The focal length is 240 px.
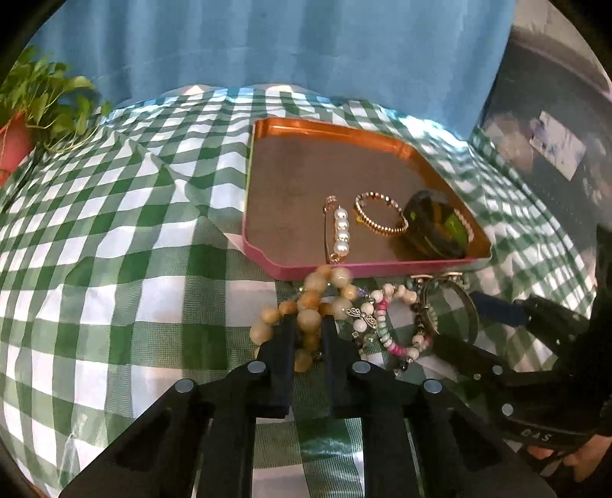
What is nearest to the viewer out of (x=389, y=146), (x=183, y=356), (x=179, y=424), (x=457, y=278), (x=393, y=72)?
(x=179, y=424)

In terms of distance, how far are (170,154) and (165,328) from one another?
0.700 ft

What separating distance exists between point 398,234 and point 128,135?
412 mm

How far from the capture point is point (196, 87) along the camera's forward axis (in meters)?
0.386

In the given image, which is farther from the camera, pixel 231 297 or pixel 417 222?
pixel 417 222

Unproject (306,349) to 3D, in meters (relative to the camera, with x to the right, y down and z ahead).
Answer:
(0.000, 0.045, 0.111)

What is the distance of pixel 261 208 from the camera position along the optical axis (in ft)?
0.635

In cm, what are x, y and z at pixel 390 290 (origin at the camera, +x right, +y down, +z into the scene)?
(5.3, 2.0, 14.3)

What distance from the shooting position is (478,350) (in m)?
0.103

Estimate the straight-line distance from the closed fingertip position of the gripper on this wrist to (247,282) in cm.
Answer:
4.5

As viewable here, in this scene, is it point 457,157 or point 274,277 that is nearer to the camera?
point 274,277

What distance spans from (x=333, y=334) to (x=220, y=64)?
1.731 feet

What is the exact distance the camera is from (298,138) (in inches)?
11.53

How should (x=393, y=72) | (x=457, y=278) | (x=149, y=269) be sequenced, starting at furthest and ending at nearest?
1. (x=393, y=72)
2. (x=457, y=278)
3. (x=149, y=269)

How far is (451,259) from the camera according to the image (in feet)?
0.566

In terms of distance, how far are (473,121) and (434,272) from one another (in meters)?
0.565

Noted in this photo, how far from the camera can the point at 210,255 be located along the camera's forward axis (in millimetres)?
150

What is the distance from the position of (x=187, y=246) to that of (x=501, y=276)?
0.996 feet

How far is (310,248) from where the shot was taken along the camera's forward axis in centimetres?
17.6

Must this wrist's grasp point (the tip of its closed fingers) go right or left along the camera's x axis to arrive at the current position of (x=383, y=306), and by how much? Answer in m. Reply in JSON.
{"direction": "right", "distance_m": 0.048}

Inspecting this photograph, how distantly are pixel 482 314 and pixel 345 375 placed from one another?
6.01 inches

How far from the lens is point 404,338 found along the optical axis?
0.141m

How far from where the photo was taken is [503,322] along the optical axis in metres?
0.135

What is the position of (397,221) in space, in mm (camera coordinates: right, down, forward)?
(89, -37, 217)

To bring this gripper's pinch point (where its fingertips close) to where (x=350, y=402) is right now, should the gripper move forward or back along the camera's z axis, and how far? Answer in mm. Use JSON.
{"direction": "back", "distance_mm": 65}

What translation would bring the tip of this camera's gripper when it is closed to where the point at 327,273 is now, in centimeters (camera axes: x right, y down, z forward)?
(1.2, -2.6, 0.7)

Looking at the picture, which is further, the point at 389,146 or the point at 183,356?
the point at 389,146
